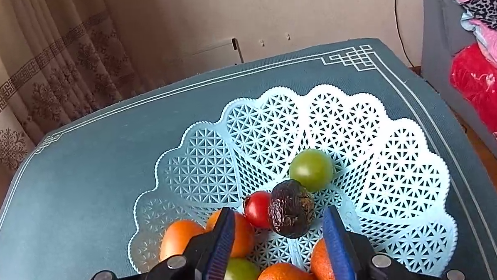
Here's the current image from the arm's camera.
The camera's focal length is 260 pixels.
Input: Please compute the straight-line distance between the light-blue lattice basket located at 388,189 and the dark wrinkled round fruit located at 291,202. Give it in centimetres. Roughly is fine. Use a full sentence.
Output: distance from the light-blue lattice basket located at 388,189 to the dark wrinkled round fruit located at 291,202 is roughly 7 centimetres
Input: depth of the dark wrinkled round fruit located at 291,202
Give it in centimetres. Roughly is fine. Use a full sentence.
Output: From the lens, the dark wrinkled round fruit located at 291,202 is about 17 centimetres away.
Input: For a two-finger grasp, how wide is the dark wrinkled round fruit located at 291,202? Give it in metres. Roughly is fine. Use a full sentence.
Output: A grasp on the dark wrinkled round fruit located at 291,202 requires a jaw opening of about 0.03 metres.
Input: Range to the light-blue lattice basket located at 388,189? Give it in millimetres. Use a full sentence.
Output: Seen from the camera, the light-blue lattice basket located at 388,189 lies at a depth of 173 millimetres.
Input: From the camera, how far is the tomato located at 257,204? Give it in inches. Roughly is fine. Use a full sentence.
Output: The tomato located at 257,204 is at a depth of 7 inches.
